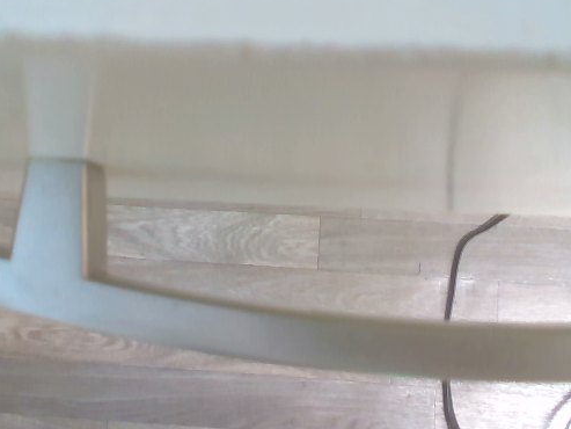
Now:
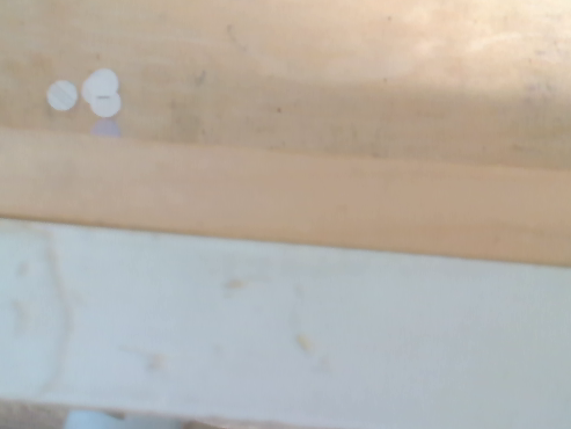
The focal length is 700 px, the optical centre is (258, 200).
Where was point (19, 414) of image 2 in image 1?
[13, 344]
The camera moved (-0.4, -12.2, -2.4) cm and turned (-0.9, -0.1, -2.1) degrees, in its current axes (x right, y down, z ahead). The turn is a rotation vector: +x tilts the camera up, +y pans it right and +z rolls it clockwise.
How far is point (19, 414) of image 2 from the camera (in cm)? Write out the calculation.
In image 1: (13, 344)
Lens distortion: small
Corrected for the turn = (13, 344) rotated by (0.9, 0.1, 2.1) degrees = (10, 323)
Parallax in y = 323 - 414 = -91 px
Pixels from centre = 323 - 200 = 123 px
Depth = (focal length · move down - pixels from centre · move ahead) / parallax = (700 · (-12.2) - 123 · (-2.4)) / (-91) = (-8540 - (-295.2)) / (-91) = -8244.8 / (-91) = 90.6 cm
